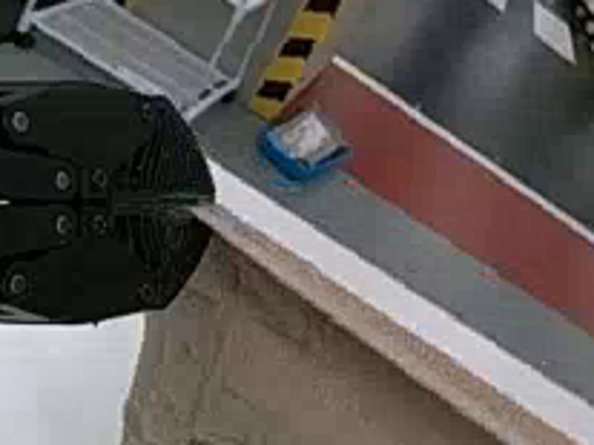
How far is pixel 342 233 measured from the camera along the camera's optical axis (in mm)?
2131

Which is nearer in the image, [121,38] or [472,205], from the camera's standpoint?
[121,38]

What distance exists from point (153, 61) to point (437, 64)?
2.272 meters

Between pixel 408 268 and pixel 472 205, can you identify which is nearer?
pixel 408 268

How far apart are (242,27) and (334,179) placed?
24.84 inches

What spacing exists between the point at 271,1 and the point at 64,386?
6.252 feet

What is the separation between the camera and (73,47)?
2.064 meters

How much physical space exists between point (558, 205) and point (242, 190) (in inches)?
115.81

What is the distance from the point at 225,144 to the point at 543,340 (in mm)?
1343

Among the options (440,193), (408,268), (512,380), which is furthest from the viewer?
(440,193)

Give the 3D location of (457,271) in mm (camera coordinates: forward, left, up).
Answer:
(2284, -606, -185)

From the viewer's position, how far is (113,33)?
2.218 meters

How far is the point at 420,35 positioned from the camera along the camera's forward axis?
4199 millimetres

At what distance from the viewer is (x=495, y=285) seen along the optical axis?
7.621 ft

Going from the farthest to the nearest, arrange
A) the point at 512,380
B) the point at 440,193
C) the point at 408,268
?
the point at 440,193
the point at 408,268
the point at 512,380

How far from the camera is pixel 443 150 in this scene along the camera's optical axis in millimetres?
3013

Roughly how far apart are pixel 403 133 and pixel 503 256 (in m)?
0.796

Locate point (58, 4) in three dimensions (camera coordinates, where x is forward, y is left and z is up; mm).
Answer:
(2214, 772, 727)

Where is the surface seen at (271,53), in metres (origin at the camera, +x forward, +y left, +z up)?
(2.261, 0.083, 0.606)

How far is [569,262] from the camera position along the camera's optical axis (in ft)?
9.025

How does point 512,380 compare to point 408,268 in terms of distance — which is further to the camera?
point 408,268

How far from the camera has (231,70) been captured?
2343 mm

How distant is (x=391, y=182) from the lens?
8.328ft
